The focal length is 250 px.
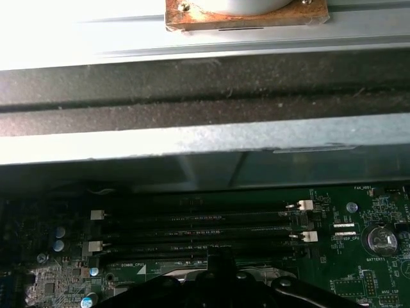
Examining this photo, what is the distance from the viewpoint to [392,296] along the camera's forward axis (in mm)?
171

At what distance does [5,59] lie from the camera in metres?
0.249

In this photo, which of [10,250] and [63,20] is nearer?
[10,250]

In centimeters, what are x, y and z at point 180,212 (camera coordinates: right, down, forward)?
(-1.8, 4.1, 18.7)

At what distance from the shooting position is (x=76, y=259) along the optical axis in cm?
18.1

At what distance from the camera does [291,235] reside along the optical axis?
0.177 meters

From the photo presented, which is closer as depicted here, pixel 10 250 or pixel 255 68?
pixel 255 68

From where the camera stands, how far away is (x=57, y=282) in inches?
6.99

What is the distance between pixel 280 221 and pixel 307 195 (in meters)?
0.029

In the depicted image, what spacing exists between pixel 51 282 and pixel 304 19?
0.309 metres

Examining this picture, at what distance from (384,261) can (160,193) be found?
0.166 meters

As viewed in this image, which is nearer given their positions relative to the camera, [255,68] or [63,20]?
[255,68]

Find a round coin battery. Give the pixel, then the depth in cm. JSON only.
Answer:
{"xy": [381, 239], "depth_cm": 17.5}

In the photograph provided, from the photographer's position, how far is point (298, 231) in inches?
7.03

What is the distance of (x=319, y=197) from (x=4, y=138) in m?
0.190

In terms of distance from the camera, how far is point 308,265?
0.580 feet

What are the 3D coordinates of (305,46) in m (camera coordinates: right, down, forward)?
(0.097, -0.107, 0.242)

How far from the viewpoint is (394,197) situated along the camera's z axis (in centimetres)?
18.7
